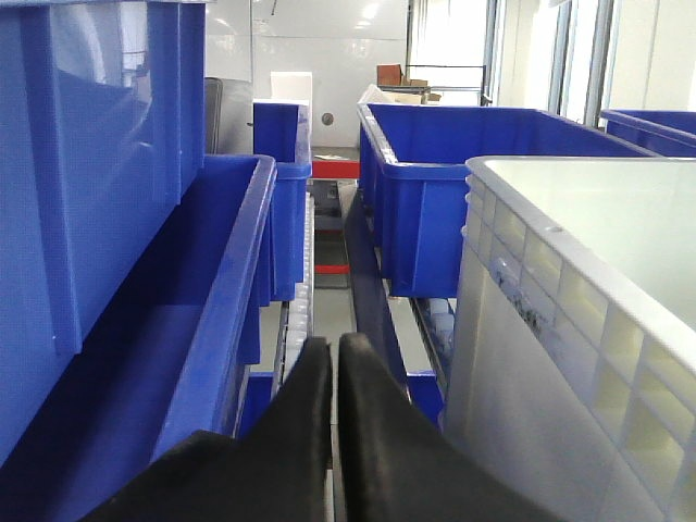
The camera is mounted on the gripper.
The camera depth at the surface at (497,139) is 1.009 m.
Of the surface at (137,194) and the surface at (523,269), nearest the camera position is the surface at (523,269).
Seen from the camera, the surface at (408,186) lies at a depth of 0.589 m.
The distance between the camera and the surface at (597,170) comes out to 0.374 m.
